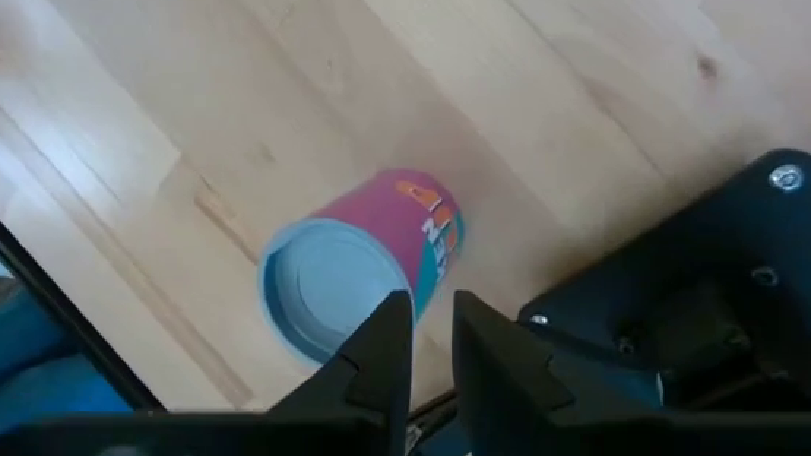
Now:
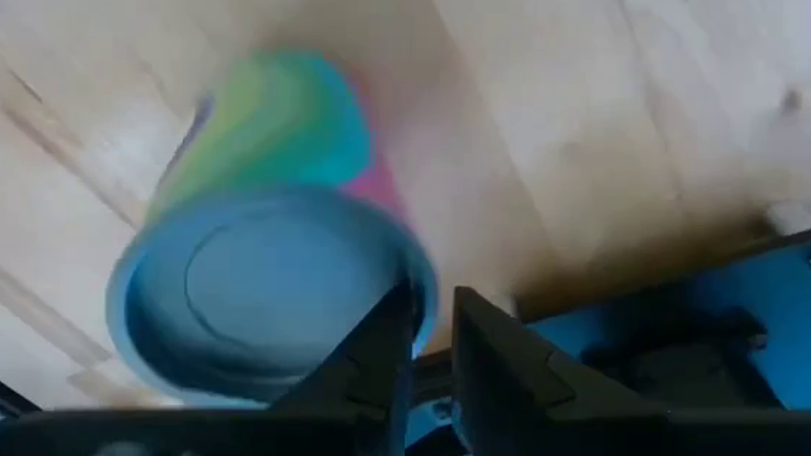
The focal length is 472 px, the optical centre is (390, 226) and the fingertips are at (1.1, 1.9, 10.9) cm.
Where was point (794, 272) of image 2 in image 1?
[763, 198]
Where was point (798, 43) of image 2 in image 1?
[683, 21]
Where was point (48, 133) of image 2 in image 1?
[217, 212]
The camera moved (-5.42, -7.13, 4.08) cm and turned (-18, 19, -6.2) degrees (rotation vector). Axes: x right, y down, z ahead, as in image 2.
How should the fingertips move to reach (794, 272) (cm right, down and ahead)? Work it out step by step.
In image 1: (763, 198)
Lens distortion: small
With the camera's turn undone = (763, 198) rotated by (18, -19, 6.2) degrees = (575, 88)
Shift in x = 575 - 794 = -219 px
Pixels from centre = 575 - 390 = 185 px
Depth = (focal length × move right - pixels from centre × move ahead) / shift = (472 × (-5.42) - 185 × 4.08) / (-219) = (-2558.24 - 754.8) / (-219) = -3313.04 / (-219) = 15.1 cm
Right of the camera ≈ 13.1 cm
Down from the camera ≈ 1.5 cm
Offset = (right, down, depth) - fingertips = (13.1, 1.5, 15.1) - (1.1, 1.9, 10.9) = (12.0, -0.4, 4.2) cm
Between the fingers? no
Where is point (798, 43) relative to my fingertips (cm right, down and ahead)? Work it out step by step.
In image 1: (683, 21)
Lens distortion: small
With the camera's turn undone = (683, 21) rotated by (18, -19, 6.2) degrees = (557, -109)
Shift in x = 557 - 798 = -241 px
Pixels from centre = 557 - 390 = 167 px
Depth = (focal length × move right - pixels from centre × move ahead) / shift = (472 × (-5.42) - 167 × 4.08) / (-241) = (-2558.24 - 681.36) / (-241) = -3239.6 / (-241) = 13.4 cm
Right of the camera ≈ 11.8 cm
Down from the camera ≈ -5.3 cm
Offset = (right, down, depth) - fingertips = (11.8, -5.3, 13.4) - (1.1, 1.9, 10.9) = (10.7, -7.2, 2.5) cm
Between the fingers? no
